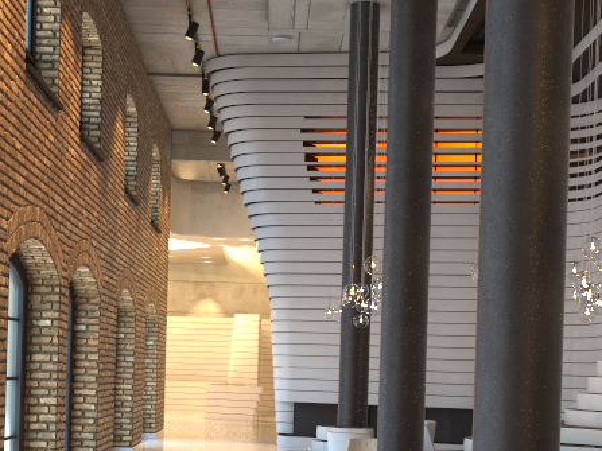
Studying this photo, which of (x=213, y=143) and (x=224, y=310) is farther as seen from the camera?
(x=224, y=310)

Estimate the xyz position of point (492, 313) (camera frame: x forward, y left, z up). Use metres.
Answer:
(5.07, -0.81, -0.37)

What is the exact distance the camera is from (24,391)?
38.0ft

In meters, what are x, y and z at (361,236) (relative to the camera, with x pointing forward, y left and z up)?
(14.86, -0.75, -0.14)

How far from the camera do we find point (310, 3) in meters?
15.4

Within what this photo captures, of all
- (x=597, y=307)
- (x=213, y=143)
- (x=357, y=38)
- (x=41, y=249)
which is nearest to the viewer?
(x=597, y=307)

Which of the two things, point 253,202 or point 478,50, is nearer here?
point 478,50

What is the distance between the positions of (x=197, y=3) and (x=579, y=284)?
27.6ft

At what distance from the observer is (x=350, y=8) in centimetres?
1534

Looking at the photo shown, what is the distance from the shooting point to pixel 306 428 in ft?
61.0

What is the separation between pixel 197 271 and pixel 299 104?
21.0 meters

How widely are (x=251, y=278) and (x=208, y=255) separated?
3254 mm

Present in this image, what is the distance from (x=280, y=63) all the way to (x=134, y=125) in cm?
242

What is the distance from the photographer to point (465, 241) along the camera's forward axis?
696 inches

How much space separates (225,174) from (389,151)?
66.2ft

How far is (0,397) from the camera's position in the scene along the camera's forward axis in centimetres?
913

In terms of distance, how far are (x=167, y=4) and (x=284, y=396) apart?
241 inches

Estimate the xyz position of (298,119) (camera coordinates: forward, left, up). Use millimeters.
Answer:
(18244, 46, 1578)

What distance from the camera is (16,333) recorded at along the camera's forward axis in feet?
37.7

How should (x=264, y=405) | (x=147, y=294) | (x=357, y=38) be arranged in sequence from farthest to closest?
(x=264, y=405) → (x=147, y=294) → (x=357, y=38)

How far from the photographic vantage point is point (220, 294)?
38.7 metres

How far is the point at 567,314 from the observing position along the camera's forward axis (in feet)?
55.9

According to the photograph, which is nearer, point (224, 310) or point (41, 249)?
point (41, 249)
